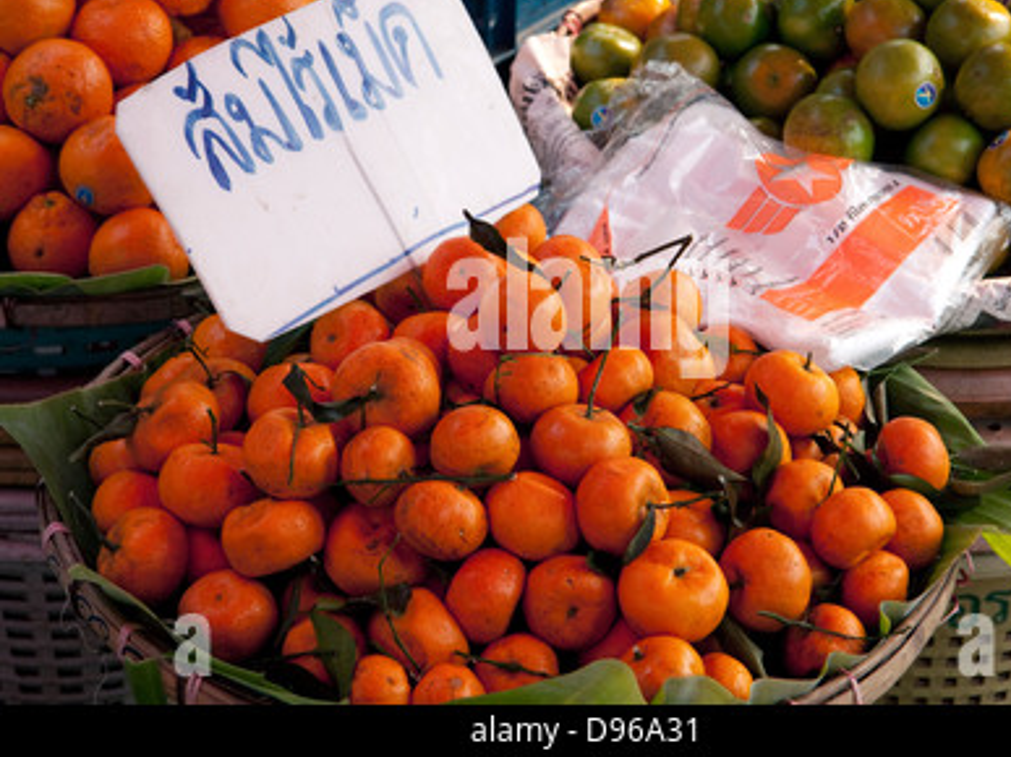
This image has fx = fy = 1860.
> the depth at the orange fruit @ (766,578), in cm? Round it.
95 cm.
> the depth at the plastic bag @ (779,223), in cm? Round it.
126 cm.
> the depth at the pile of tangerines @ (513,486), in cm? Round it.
95 cm.
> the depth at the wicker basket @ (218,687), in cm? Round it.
91 cm.
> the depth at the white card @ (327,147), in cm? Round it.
110 cm.
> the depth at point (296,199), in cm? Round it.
109 cm.
